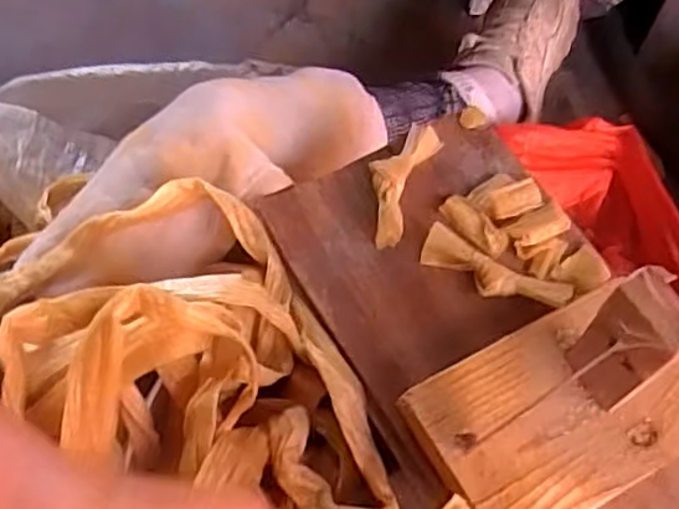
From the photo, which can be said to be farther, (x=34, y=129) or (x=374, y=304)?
(x=34, y=129)

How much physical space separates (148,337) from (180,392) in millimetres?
54

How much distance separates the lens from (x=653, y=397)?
0.376 m

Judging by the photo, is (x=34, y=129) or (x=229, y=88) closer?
(x=229, y=88)

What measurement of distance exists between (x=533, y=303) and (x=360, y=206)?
114 mm

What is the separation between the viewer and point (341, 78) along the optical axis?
613mm

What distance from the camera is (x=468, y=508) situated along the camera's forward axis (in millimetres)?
343

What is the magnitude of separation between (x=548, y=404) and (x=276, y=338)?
148 millimetres

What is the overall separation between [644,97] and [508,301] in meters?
0.617

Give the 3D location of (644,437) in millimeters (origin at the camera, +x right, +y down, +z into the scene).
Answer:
(149, 89, 366)

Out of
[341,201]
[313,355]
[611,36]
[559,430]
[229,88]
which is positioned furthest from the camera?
[611,36]

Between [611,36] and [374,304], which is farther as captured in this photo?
[611,36]

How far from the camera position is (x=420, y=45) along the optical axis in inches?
38.48

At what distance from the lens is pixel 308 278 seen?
1.382 feet

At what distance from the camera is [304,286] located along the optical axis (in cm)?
41.8

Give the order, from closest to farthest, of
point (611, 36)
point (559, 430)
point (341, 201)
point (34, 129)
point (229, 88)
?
point (559, 430) < point (341, 201) < point (229, 88) < point (34, 129) < point (611, 36)

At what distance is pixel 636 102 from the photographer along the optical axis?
0.928 meters

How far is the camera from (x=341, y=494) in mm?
404

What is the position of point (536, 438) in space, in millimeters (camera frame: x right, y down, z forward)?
(95, 89, 362)

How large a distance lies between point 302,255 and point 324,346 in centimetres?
5.6

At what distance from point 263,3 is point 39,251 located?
613mm

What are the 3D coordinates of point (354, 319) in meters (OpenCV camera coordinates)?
(0.008, 0.036, 0.412)

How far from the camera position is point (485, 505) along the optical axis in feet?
1.135
